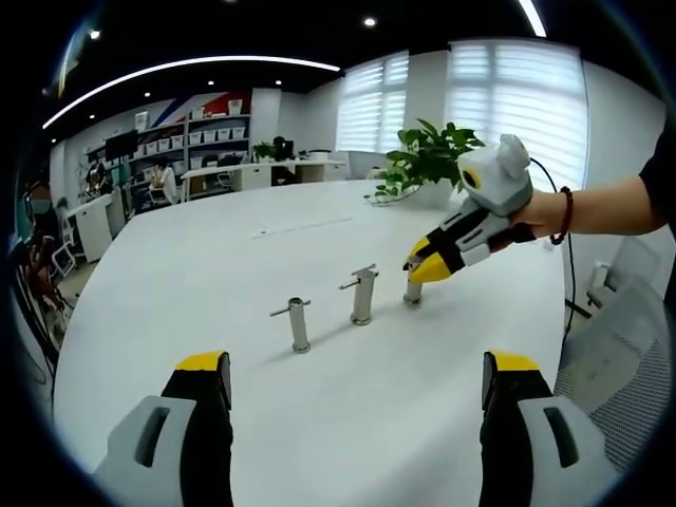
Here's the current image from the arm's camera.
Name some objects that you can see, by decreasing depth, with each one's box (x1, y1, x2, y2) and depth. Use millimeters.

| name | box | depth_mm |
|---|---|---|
| white storage bin | [218, 128, 231, 140] | 3795 |
| white storage bin | [228, 99, 243, 116] | 3673 |
| white storage bin | [204, 130, 217, 143] | 3622 |
| white storage bin | [172, 161, 187, 175] | 3463 |
| white window blind | [336, 53, 409, 152] | 3193 |
| green potted plant | [252, 142, 276, 162] | 2922 |
| white office desk | [181, 159, 345, 202] | 2543 |
| green potted plant | [367, 118, 485, 206] | 741 |

